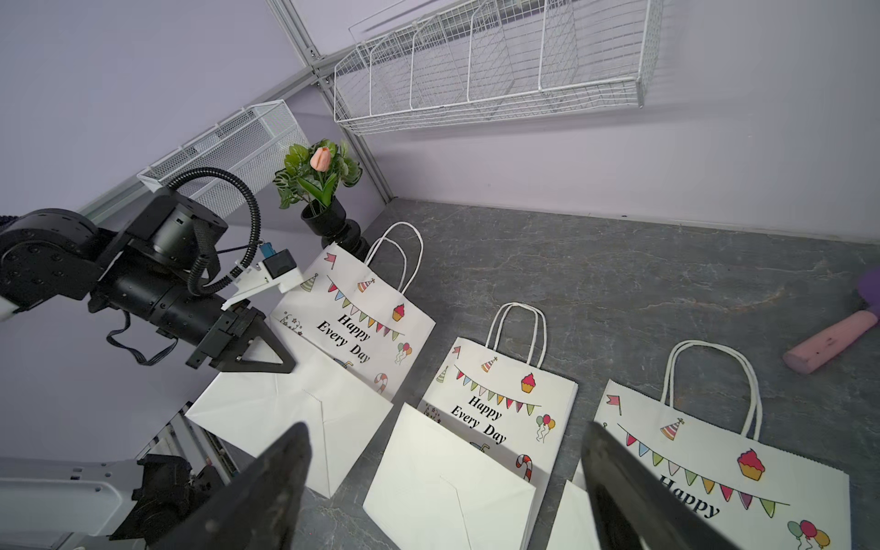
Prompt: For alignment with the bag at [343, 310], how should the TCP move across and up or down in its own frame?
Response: left by 5 inches; down by 6 inches

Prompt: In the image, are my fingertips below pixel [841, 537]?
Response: no

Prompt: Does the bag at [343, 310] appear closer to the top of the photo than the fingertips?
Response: yes

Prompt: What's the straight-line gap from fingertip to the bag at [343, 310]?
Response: 14 inches

